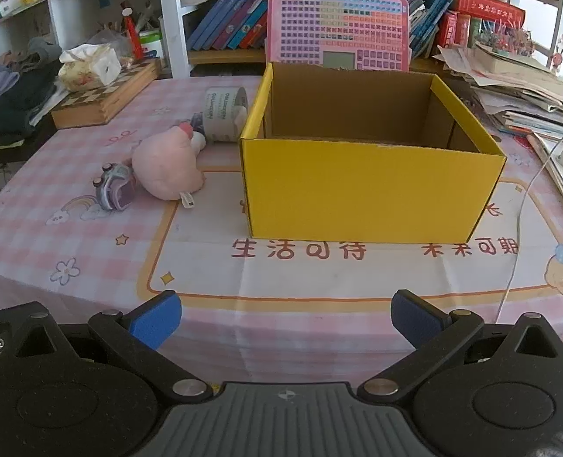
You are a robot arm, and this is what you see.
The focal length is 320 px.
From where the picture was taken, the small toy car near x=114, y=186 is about 36 centimetres away.
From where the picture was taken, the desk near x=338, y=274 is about 31 centimetres away.
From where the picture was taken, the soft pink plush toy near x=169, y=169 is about 34 centimetres away.
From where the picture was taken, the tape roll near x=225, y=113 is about 42 centimetres away.
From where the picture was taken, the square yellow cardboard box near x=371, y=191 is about 28 centimetres away.
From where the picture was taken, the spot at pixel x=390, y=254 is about 32 centimetres away.
